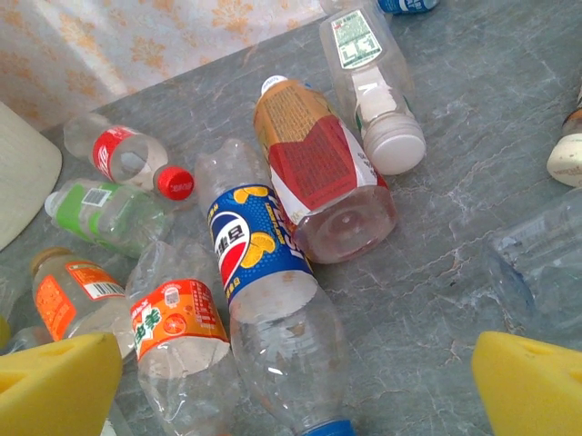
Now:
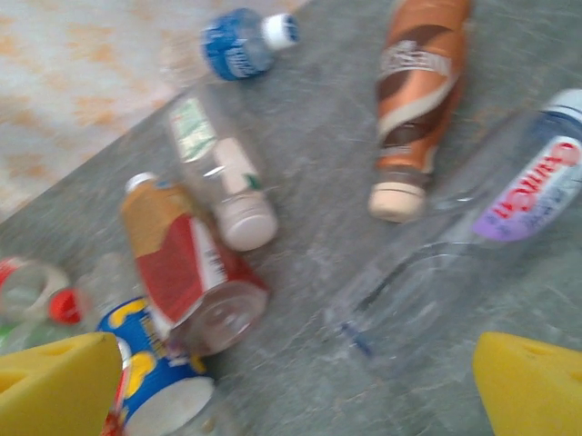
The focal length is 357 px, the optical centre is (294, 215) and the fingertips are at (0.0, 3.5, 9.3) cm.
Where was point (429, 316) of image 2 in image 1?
out of view
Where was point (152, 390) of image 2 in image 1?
[269, 269]
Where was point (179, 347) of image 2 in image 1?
[297, 241]
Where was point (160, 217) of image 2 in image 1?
[306, 112]
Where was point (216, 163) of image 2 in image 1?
[375, 79]
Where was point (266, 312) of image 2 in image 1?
[387, 240]
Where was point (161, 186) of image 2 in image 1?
[307, 87]
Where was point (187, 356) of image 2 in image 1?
[302, 253]
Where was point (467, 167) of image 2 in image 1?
out of view
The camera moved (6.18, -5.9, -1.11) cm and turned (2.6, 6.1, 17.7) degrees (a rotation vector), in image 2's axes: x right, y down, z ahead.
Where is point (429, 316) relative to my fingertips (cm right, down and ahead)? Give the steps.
Match in image 1: out of view, so can't triangulate
Estimated depth ≈ 20.9 cm
Right of the camera = (x - centre x) · depth / focal length = (429 - 294) · 20.9 / 357 = 7.9 cm
Down from the camera = (y - centre y) · depth / focal length = (316 - 215) · 20.9 / 357 = 5.9 cm
From the fingertips = (right, down, depth) - fingertips = (7.9, 5.9, 20.9) - (0.0, 3.5, 9.3) = (7.9, 2.4, 11.6) cm
Between the fingers? no
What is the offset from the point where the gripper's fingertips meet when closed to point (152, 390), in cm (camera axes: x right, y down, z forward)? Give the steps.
Match in image 1: (269, 269)
Lens distortion: small
With the camera's turn undone = (269, 269) rotated by (-2.6, -6.1, -17.7) degrees = (251, 297)
Shift in x = 251 - 152 = 99 px
Pixels from centre = 251 - 294 = -43 px
Depth = (focal length · move right - pixels from centre · move ahead) / shift = (357 · 6.18 - (-43) · (-1.11)) / 99 = (2206.26 - 47.73) / 99 = 2158.53 / 99 = 21.8 cm
Right of the camera ≈ -8.8 cm
Down from the camera ≈ 10.8 cm
From the fingertips = (right, down, depth) - fingertips = (-8.8, 10.8, 21.8) - (0.0, 3.5, 9.3) = (-8.8, 7.3, 12.5) cm
Between the fingers? no
